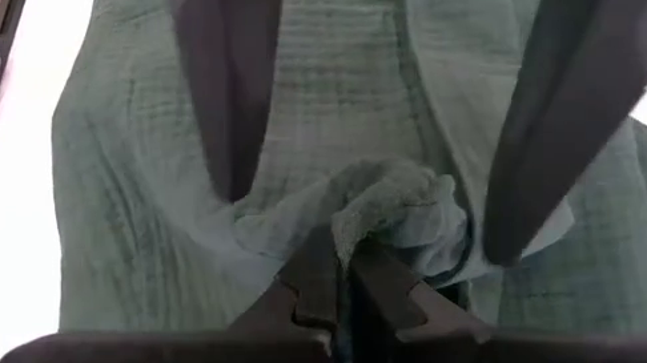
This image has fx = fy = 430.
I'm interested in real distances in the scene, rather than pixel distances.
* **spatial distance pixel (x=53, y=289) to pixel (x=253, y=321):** 18.1 cm
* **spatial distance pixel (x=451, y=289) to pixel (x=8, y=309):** 19.7 cm
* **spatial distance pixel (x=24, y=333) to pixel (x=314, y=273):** 18.2 cm
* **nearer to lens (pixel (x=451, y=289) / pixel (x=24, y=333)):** pixel (x=451, y=289)
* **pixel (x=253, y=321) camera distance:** 6.0 cm
